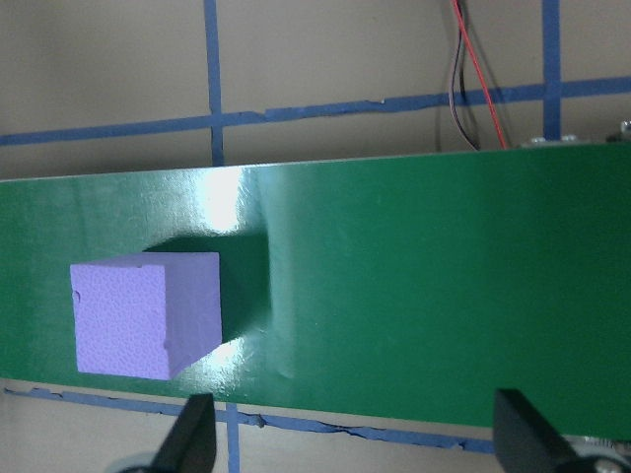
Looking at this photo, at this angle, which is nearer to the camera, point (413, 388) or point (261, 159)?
point (413, 388)

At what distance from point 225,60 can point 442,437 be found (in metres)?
0.325

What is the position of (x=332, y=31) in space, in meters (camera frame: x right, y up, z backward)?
(0.009, 0.147, -0.327)

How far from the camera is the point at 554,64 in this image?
0.290 m

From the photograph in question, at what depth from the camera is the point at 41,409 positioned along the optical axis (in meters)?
0.437

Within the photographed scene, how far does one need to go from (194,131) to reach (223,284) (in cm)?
14.2

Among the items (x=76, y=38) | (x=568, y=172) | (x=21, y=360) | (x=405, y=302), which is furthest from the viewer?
(x=76, y=38)

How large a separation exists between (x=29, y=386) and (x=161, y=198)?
285 millimetres

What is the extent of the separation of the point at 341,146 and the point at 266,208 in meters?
0.087

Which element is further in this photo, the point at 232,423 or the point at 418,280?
the point at 232,423

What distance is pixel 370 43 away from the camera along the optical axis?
321 mm

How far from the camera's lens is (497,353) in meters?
0.247

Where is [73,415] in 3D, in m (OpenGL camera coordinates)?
(-0.231, -0.169, -0.427)

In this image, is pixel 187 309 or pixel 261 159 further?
pixel 261 159

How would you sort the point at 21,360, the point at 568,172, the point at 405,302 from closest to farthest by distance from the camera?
1. the point at 568,172
2. the point at 405,302
3. the point at 21,360

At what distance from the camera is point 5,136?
0.421 meters

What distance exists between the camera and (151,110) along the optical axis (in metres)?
0.375

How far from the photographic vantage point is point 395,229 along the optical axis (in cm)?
25.9

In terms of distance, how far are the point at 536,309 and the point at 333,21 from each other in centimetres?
23.6

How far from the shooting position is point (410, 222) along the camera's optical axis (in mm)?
256

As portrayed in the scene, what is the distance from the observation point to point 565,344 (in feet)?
0.778

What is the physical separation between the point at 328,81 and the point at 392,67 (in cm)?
4.7

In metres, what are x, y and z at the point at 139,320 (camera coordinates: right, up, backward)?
(-0.099, -0.047, -0.250)
